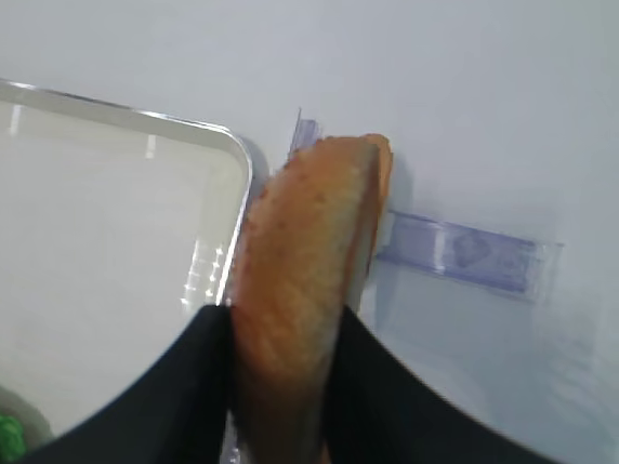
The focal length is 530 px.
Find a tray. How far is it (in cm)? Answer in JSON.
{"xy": [83, 217], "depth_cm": 36.5}
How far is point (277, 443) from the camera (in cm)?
10.5
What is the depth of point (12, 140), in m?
0.374
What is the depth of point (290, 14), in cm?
35.9
